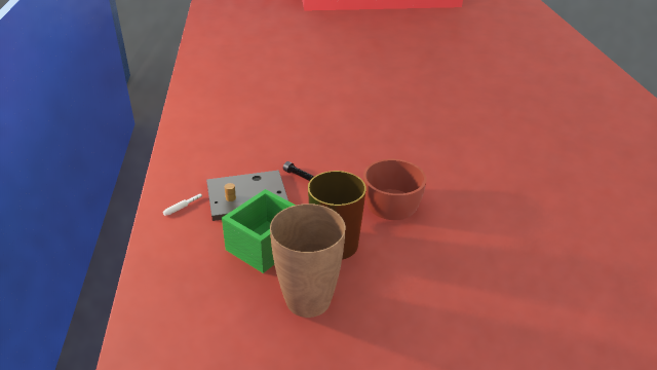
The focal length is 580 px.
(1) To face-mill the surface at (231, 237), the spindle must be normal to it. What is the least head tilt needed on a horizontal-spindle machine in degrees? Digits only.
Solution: 0
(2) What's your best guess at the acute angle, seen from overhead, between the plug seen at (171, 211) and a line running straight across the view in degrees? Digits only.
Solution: 45
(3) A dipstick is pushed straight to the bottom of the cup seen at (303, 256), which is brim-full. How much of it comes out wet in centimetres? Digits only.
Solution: 13
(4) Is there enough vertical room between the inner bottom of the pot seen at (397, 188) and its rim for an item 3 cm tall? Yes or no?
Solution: Yes.
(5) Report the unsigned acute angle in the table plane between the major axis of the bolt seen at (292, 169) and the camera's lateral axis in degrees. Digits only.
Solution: 39
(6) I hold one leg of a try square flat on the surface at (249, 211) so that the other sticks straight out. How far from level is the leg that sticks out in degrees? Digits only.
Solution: 1
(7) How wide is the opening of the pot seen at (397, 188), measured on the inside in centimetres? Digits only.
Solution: 9
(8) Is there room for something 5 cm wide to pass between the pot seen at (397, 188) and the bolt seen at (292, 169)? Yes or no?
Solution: Yes.
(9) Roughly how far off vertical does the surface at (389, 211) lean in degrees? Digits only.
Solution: 12
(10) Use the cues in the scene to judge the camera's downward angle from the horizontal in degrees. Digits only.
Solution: 36
